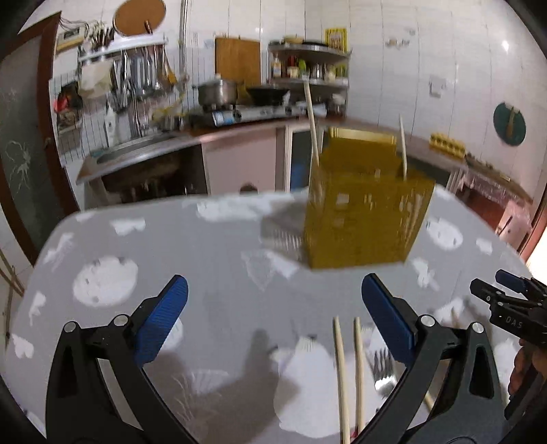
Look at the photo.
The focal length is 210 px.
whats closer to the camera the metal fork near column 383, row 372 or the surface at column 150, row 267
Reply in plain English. Depth-wise, of the metal fork near column 383, row 372 and the surface at column 150, row 267, the nearer is the metal fork near column 383, row 372.
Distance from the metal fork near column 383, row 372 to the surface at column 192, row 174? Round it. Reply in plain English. The vector from the surface at column 192, row 174 to the metal fork near column 383, row 372 has a length of 119 centimetres.
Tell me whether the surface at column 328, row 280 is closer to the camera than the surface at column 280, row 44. Yes.
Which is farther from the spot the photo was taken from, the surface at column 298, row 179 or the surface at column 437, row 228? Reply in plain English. Between the surface at column 298, row 179 and the surface at column 437, row 228, the one lying at greater depth is the surface at column 298, row 179.
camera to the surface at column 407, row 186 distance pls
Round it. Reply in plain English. Along the camera's viewing axis, the surface at column 407, row 186 is 20 centimetres out.
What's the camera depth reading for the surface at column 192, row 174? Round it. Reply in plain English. In camera coordinates, the surface at column 192, row 174 has a depth of 111 centimetres.
